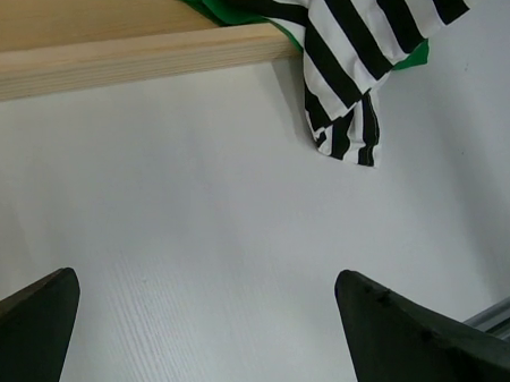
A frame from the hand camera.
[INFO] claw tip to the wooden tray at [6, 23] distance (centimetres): 34.4
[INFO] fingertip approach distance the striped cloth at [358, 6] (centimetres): 32.9
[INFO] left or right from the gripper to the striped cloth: right
